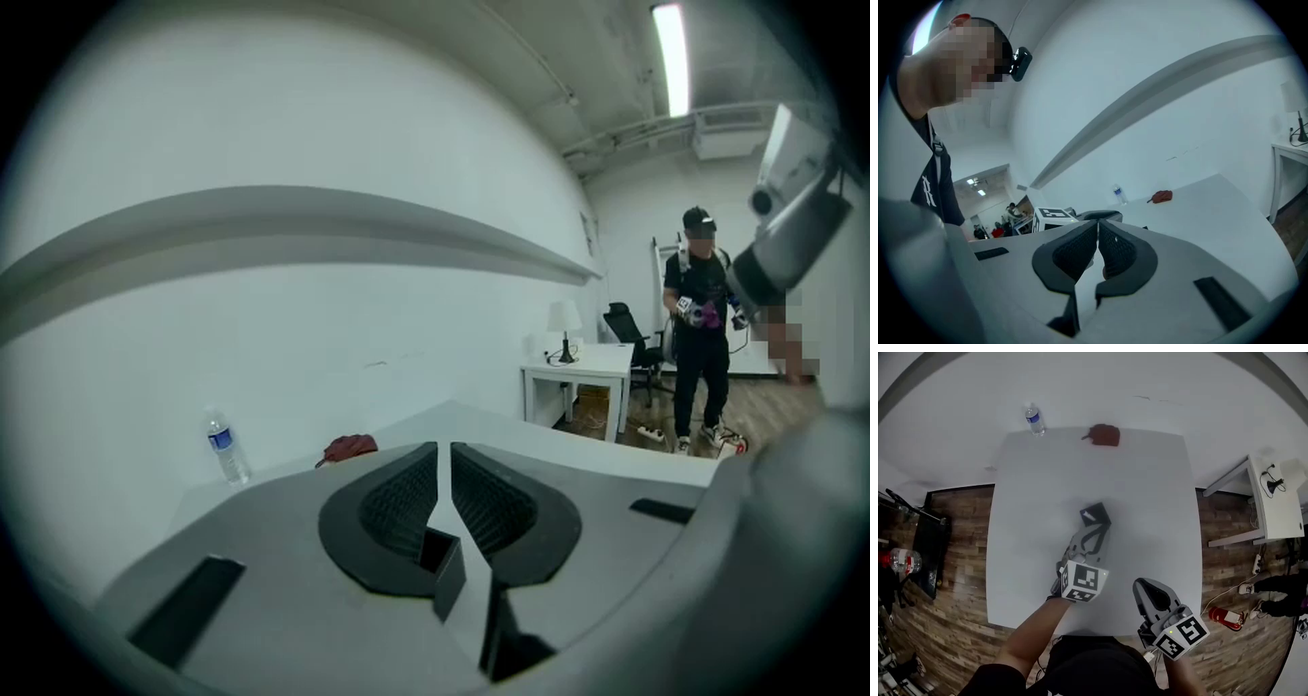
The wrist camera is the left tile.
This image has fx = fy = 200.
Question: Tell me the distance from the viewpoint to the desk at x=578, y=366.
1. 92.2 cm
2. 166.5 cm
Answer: 1.

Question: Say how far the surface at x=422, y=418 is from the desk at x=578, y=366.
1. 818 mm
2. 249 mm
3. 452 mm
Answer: 1.

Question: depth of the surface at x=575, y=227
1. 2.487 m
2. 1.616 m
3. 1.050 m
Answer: 2.

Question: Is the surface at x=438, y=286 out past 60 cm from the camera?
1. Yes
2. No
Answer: 1.

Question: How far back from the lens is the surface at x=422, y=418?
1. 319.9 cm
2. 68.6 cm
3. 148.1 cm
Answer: 2.

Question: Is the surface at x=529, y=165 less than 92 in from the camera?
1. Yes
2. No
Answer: 1.

